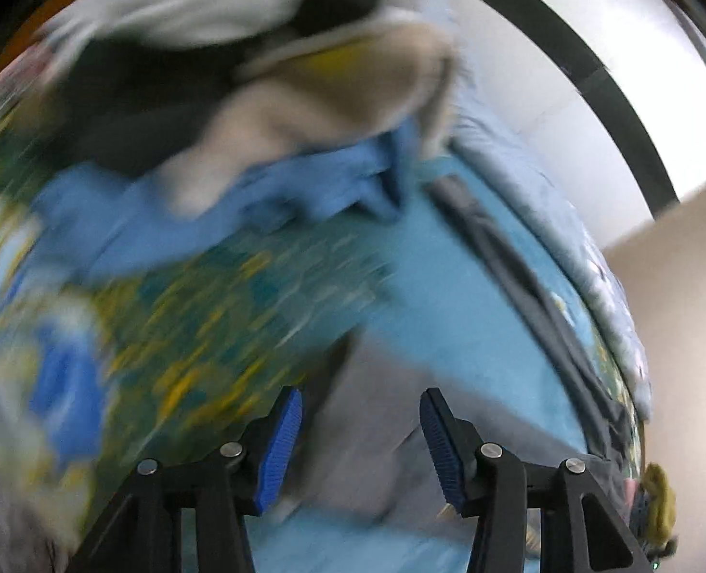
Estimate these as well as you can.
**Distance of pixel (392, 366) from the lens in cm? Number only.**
19.7

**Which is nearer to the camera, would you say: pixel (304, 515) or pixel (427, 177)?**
pixel (304, 515)

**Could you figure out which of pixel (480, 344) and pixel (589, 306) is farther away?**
pixel (589, 306)

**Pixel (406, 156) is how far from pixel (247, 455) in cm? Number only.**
25.3

